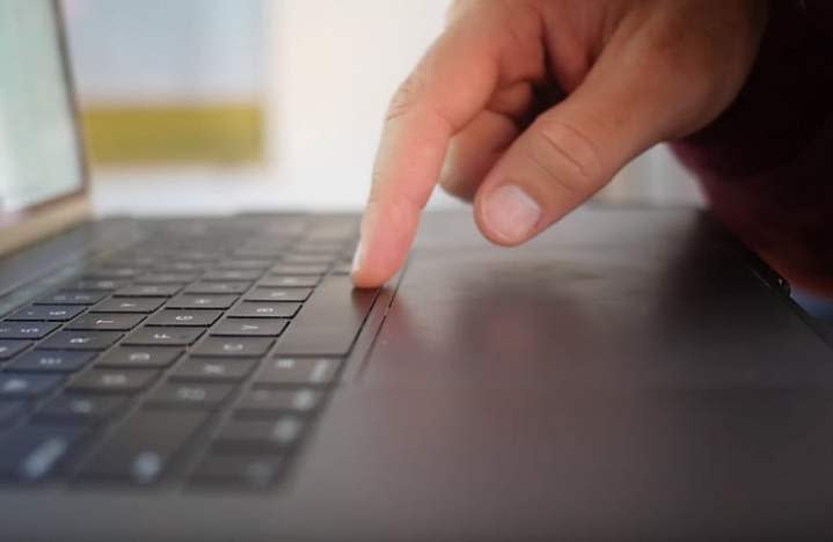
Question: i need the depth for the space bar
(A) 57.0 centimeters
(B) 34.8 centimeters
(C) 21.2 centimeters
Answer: B

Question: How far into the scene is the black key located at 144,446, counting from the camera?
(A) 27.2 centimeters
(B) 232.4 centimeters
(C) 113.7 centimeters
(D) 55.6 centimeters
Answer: A

